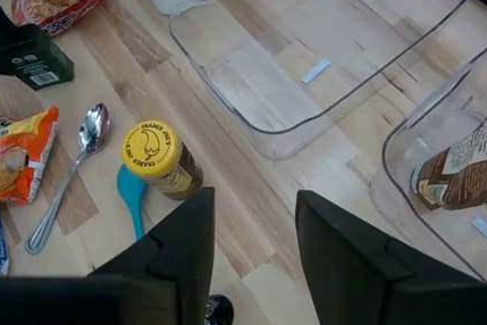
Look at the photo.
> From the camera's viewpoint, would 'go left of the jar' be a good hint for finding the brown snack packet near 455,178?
No.
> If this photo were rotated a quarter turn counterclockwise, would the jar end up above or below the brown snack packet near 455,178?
Below.
